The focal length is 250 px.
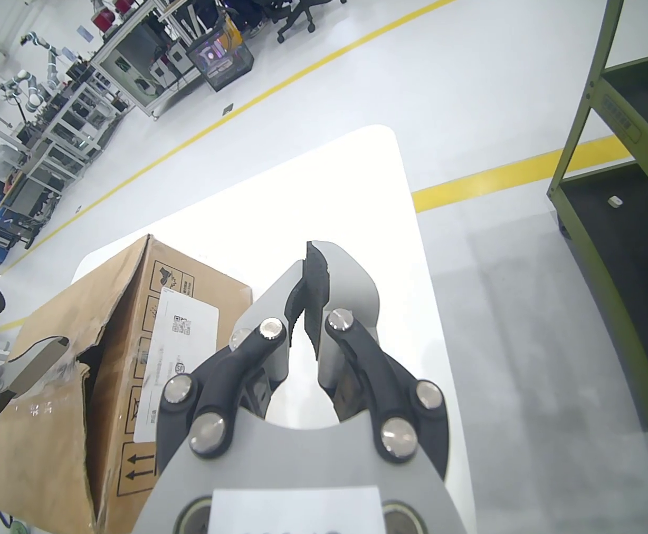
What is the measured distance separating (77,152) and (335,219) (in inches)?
212.45

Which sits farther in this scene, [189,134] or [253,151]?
[189,134]

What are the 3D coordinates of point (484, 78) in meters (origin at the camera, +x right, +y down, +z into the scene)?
(0.731, -0.854, 1.093)

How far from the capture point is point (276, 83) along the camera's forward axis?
192.6 cm

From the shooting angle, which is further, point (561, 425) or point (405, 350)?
point (561, 425)

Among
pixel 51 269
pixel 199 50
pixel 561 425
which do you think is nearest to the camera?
pixel 561 425

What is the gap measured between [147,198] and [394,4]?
8.221ft

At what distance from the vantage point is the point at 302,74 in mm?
1803

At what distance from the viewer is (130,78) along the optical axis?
2569 millimetres

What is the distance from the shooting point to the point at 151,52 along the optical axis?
255.7cm

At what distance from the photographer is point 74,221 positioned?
114.00 inches

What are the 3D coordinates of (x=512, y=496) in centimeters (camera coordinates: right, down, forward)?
(46.4, 56.3, 58.6)

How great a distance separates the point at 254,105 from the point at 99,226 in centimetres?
203.9

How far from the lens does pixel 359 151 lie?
381 millimetres

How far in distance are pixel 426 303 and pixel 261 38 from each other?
3.389 metres

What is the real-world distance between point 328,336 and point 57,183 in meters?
6.136

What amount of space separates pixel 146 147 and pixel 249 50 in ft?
5.184

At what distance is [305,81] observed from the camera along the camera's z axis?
1737mm

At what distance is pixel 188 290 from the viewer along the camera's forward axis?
0.264 metres

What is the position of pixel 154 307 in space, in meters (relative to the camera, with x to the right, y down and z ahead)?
(-0.158, 0.038, 0.225)

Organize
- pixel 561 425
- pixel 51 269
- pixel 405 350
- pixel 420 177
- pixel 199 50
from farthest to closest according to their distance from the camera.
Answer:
pixel 51 269
pixel 199 50
pixel 420 177
pixel 561 425
pixel 405 350

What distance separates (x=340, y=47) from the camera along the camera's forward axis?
1.730 m

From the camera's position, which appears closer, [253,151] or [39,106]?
[253,151]
